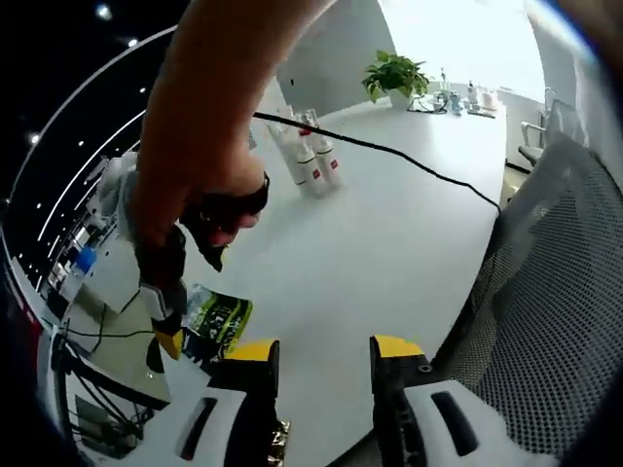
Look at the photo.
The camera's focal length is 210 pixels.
Operator: When you look at this photo, can you tell me which of the two, the pouch at 216,321 or point 476,365, is positioned farther away from the camera that took it? Reply in plain English.
Robot: For the pouch at 216,321 versus point 476,365, the deeper object is the pouch at 216,321.
Operator: If you stretched a string from point 196,261 straight to the pouch at 216,321, how long would it be in centimetres? Reply in plain English.
Robot: From point 196,261 to the pouch at 216,321 it is 19.3 cm.
Operator: Camera distance of the white table at 389,243 in centimetres? Reply in plain English.
Robot: The camera is separated from the white table at 389,243 by 26.1 cm.
